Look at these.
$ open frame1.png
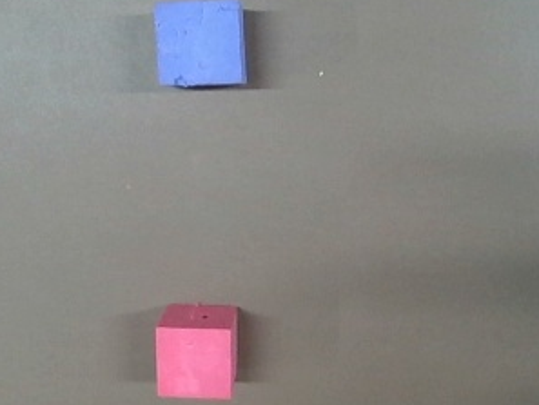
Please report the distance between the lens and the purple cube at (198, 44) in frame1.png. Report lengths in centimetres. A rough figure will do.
Relative to the camera, the purple cube at (198, 44) in frame1.png sits at a depth of 51 cm.
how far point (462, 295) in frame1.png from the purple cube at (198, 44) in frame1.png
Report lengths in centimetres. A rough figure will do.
The distance separating point (462, 295) in frame1.png and the purple cube at (198, 44) in frame1.png is roughly 30 cm.
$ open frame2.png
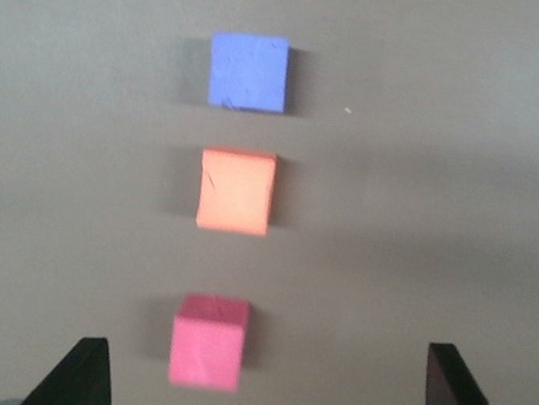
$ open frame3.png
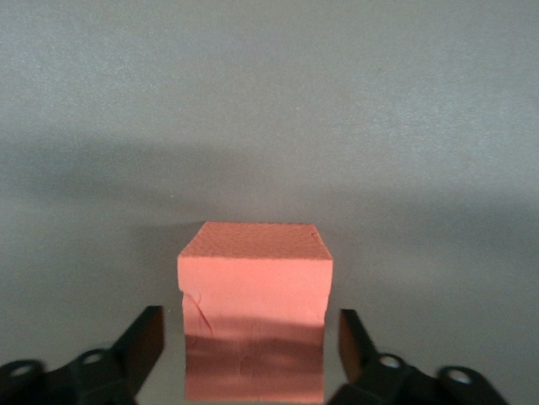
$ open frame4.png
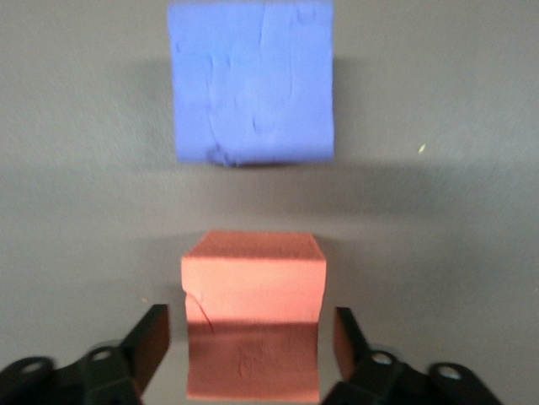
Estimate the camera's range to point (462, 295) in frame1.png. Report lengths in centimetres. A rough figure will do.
Along the camera's viewing axis, point (462, 295) in frame1.png is 60 cm out.
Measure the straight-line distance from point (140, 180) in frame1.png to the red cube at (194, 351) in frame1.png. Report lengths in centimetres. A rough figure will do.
Straight-line distance, point (140, 180) in frame1.png to the red cube at (194, 351) in frame1.png: 15 cm.
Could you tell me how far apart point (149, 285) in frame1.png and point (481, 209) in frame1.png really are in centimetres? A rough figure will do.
Point (149, 285) in frame1.png and point (481, 209) in frame1.png sit about 29 cm from each other.
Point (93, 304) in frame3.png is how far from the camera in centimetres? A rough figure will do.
The depth of point (93, 304) in frame3.png is 18 cm.
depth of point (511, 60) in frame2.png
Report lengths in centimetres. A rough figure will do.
Seen from the camera, point (511, 60) in frame2.png lies at a depth of 48 cm.
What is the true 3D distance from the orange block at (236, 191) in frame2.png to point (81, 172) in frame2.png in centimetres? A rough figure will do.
The distance from the orange block at (236, 191) in frame2.png to point (81, 172) in frame2.png is 16 cm.
